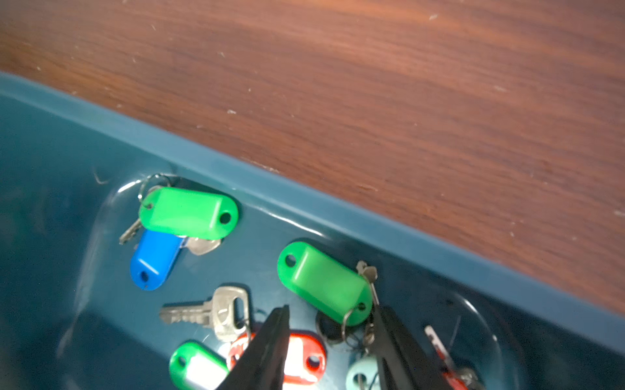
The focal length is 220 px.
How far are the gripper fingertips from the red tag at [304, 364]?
Around 3.2 centimeters
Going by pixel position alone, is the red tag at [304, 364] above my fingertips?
No
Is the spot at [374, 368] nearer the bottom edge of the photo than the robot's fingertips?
Yes
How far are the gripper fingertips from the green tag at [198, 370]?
Around 7.7 centimeters
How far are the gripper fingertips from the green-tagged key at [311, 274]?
Around 2.0 centimeters
